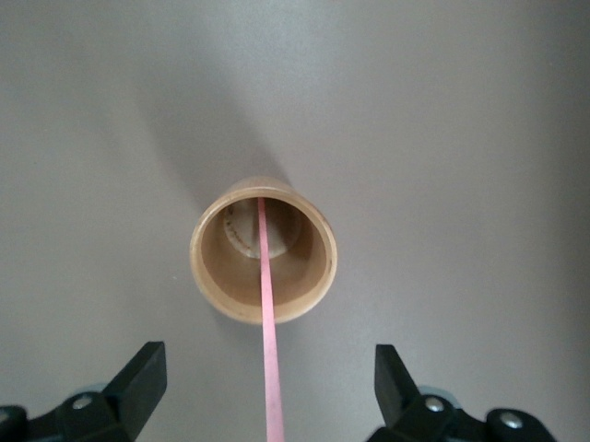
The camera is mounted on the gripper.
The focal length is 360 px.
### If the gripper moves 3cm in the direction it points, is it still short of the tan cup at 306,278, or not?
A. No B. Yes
B. Yes

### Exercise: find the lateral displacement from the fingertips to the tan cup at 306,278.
1.7cm right

